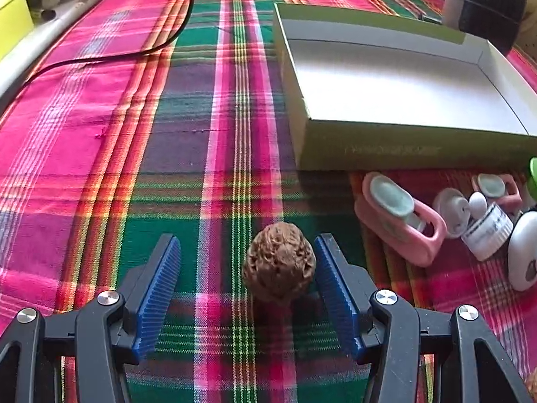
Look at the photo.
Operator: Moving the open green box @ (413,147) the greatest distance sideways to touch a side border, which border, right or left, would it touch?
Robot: left
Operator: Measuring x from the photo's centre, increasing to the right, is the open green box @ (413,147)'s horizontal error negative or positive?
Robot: positive
